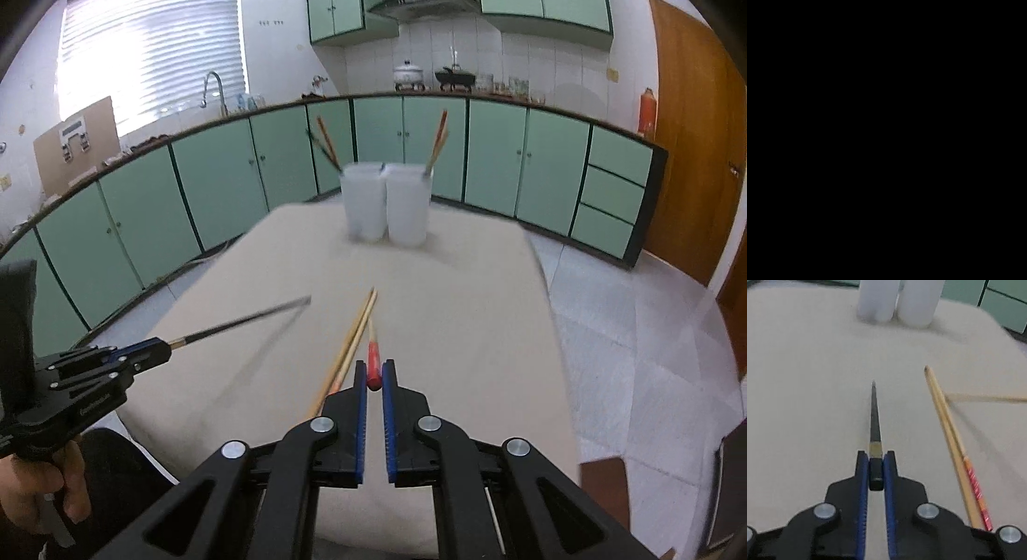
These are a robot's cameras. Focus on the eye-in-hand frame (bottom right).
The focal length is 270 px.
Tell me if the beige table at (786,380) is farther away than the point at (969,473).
yes
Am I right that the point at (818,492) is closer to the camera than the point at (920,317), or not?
yes
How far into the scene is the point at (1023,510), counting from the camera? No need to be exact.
0.24 meters
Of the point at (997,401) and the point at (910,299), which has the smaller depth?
the point at (997,401)
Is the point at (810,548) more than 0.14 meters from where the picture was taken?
no
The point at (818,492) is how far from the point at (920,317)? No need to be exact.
0.36 meters
